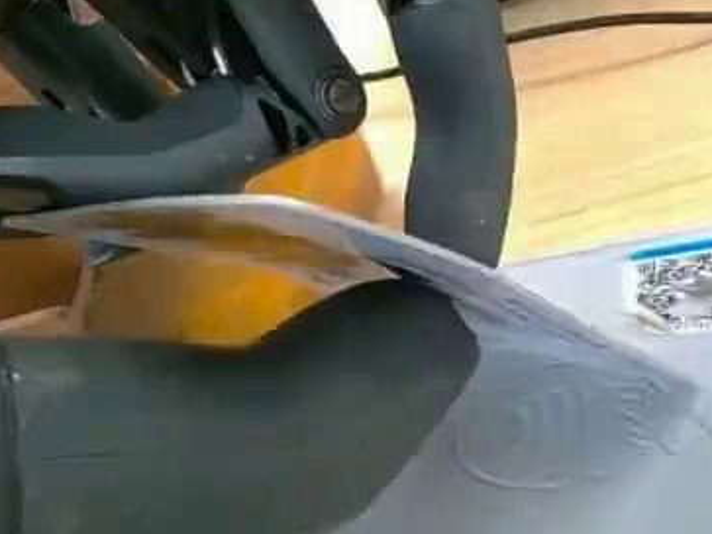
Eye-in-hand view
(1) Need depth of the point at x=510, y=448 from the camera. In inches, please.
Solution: 5.3
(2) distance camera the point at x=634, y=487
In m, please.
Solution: 0.118
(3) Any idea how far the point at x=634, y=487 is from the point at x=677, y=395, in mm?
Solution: 18
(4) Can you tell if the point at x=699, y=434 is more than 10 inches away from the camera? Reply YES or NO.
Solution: NO
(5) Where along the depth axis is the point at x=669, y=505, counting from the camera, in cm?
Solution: 11.4
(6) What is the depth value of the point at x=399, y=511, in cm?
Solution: 13.5
